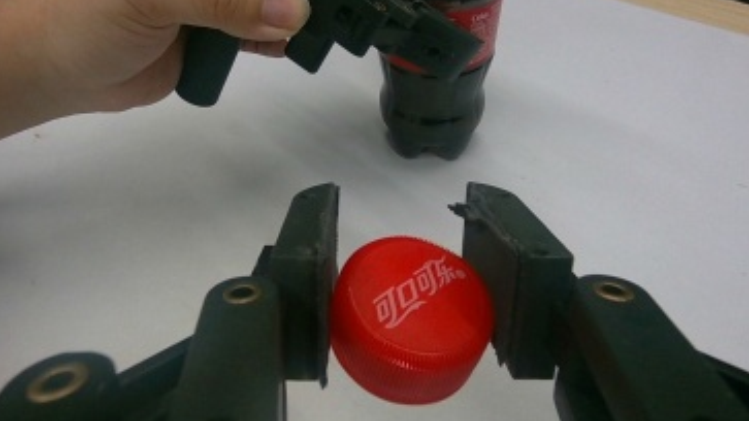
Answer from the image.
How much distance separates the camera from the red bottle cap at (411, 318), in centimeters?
7.9 cm

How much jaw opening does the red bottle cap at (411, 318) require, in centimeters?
2.8 cm

